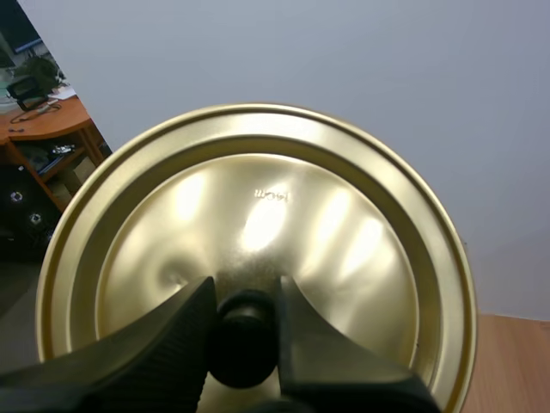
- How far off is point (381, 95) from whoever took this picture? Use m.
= 0.361
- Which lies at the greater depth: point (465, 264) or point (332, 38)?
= point (332, 38)
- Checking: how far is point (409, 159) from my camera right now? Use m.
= 0.404
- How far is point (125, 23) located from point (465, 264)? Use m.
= 0.420
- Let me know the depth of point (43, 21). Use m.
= 0.400
